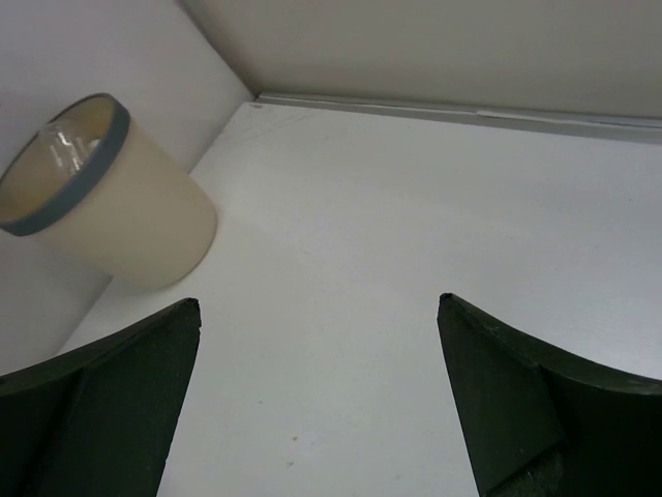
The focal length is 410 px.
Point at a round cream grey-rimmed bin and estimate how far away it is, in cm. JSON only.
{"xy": [129, 214], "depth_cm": 57.2}
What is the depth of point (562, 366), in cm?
8.0
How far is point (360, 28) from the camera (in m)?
0.607
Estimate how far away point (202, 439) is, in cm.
52.9
